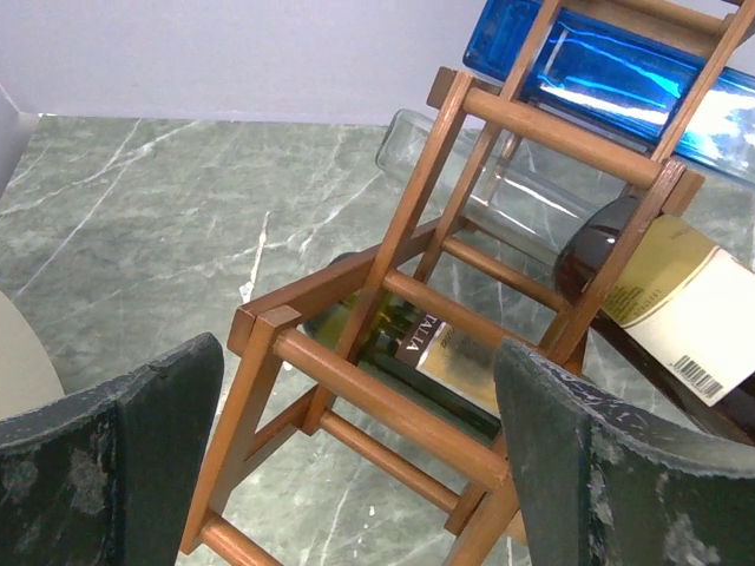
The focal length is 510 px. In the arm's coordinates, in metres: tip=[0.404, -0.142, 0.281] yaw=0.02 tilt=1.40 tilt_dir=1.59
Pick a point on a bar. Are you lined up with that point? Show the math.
Bar: pixel (386, 401)
Spot straight below the gripper: (360, 391)
Gap right in the image ≈ 0.009 m
Gap up in the image ≈ -0.004 m
Image right, in the arm's axes = (cos(yaw), sin(yaw)) = (cos(0.02), sin(0.02)) = (1.000, 0.020)
Image up, in the arm's axes = (-sin(yaw), cos(yaw)) = (-0.020, 1.000)
Move = gap right · image right + gap up · image up = 0.009 · (1.000, 0.020) + (-0.004) · (-0.020, 1.000) = (0.009, -0.004) m
New position = tip + move = (0.404, -0.142) + (0.009, -0.004) = (0.413, -0.146) m
Length of the move = √(0.009² + (-0.004)²) = 0.010 m
Lined up (within 0.02 m)? 0.010 < 0.02, so yes
